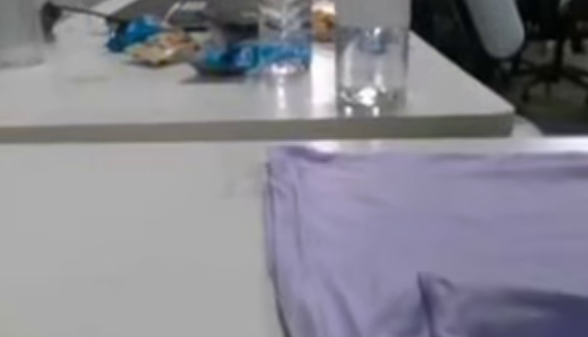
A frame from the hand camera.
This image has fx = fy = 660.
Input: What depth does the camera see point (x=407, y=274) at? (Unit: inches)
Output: 12.2 in, roughly.
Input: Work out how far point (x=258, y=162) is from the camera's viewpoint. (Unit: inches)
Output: Around 18.5 in.
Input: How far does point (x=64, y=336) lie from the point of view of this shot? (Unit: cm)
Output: Around 27.6 cm.
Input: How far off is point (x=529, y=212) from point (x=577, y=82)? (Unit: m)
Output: Looks like 3.788 m.
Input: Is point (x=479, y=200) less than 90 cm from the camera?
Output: Yes.
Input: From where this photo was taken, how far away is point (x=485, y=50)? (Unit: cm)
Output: Estimated at 220.2 cm.
